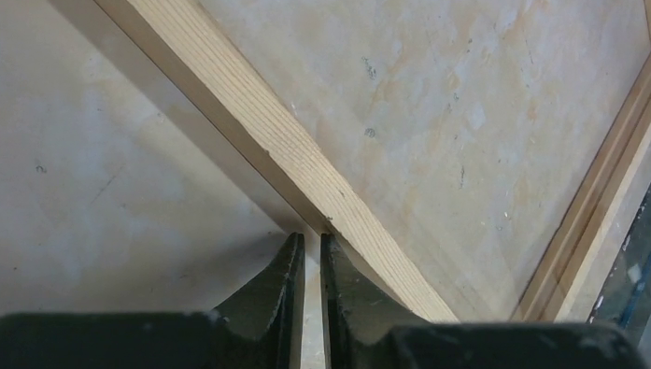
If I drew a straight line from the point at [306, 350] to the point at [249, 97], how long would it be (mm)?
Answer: 105 mm
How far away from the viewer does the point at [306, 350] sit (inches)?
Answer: 6.4 in
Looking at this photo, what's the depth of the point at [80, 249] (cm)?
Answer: 11.0 cm
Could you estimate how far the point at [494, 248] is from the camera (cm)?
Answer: 23.9 cm
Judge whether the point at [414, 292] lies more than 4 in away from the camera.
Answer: Yes
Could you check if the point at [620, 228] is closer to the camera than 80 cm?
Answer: Yes
